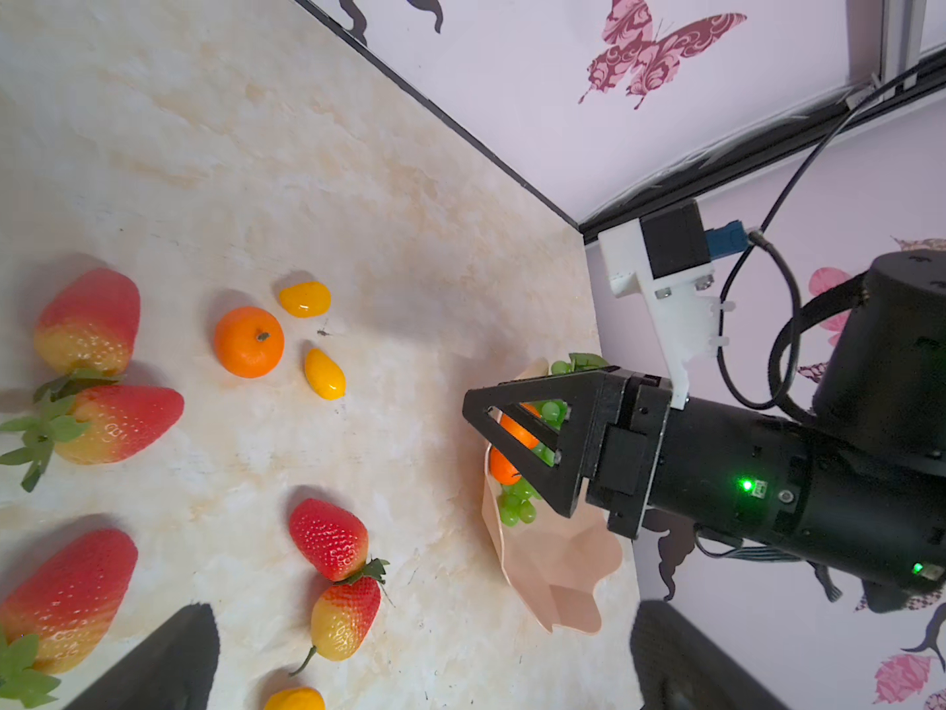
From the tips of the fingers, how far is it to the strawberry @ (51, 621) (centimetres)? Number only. 17.6
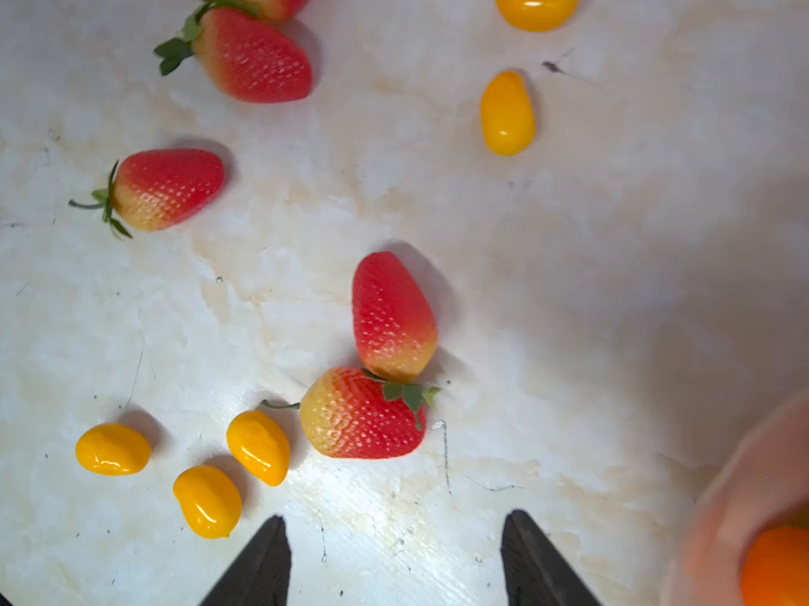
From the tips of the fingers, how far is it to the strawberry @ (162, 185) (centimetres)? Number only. 19.9
